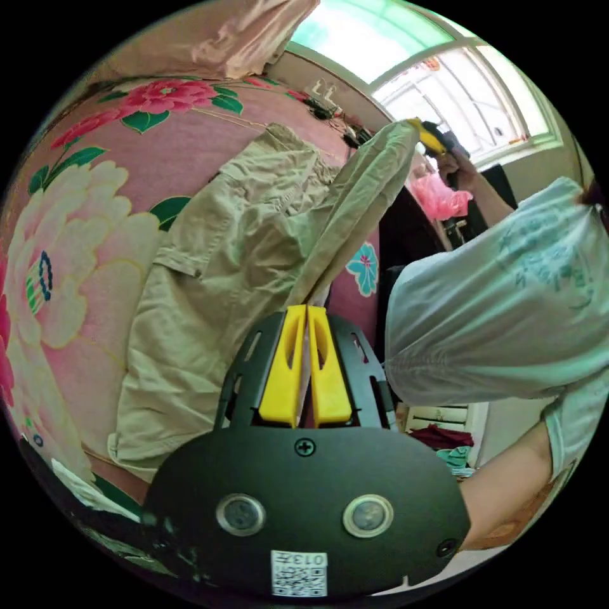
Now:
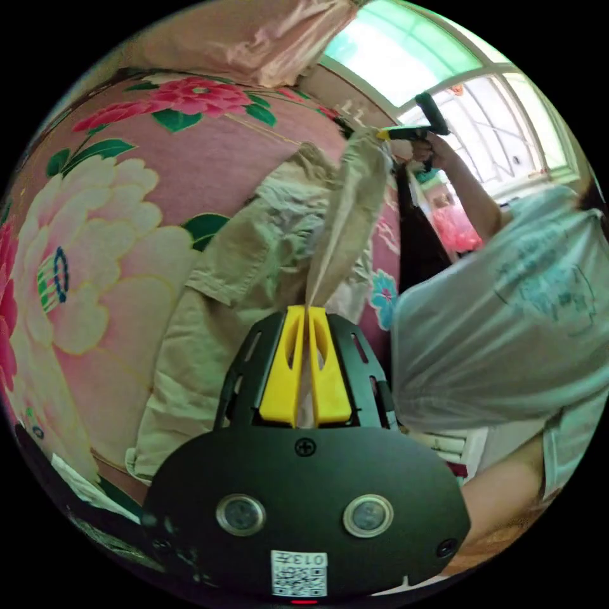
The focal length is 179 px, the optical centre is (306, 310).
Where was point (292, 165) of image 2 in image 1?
[260, 145]
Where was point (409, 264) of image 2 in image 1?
[394, 237]
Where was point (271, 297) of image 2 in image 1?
[236, 262]
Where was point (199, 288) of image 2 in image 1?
[165, 263]
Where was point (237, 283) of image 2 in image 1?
[201, 254]
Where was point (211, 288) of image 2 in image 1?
[176, 261]
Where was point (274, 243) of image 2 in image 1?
[238, 213]
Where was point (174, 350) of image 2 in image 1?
[144, 324]
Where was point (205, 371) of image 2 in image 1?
[172, 342]
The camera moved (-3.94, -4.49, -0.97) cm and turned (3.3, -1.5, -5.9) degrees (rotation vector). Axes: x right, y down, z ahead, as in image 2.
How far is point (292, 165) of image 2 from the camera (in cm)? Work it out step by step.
Same point in image 1: (260, 145)
Lens distortion: too large to triangulate
Depth by eye ~ 36.8 cm
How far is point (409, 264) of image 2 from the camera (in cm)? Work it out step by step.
Same point in image 1: (394, 237)
Lens distortion: too large to triangulate
Depth by eye ~ 104.5 cm
